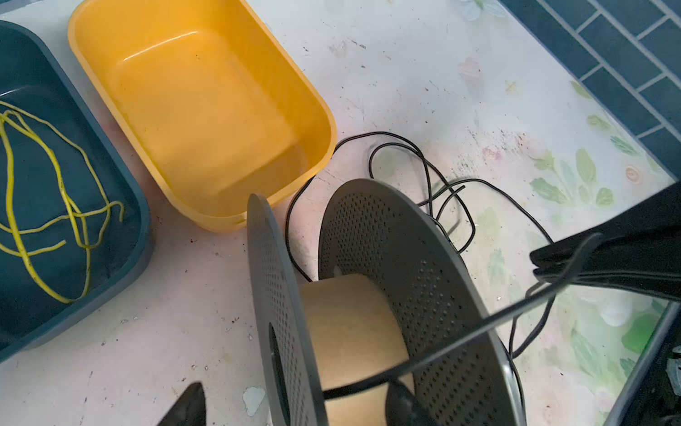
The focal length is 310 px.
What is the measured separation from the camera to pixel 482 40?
1.660 ft

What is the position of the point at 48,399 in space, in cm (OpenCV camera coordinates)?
(-22.7, 13.5, 20.2)

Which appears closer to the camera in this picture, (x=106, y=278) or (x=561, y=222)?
(x=106, y=278)

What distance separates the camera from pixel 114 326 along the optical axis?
0.231 m

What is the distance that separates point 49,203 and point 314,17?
0.373m

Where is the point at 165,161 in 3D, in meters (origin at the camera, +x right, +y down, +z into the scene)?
(-0.176, -0.048, 0.283)

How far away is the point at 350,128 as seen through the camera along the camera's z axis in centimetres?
37.5

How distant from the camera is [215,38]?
34.5 centimetres

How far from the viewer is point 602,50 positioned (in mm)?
561

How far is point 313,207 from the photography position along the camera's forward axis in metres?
0.326

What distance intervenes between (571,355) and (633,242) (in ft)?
0.940

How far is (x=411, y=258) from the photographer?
14.4 centimetres

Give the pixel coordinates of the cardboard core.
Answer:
(350, 321)

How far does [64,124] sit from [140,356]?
22.0cm

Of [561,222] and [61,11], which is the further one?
[561,222]

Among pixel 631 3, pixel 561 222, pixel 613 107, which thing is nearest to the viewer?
pixel 561 222

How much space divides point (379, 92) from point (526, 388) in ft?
1.142

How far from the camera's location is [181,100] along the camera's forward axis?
0.310 m
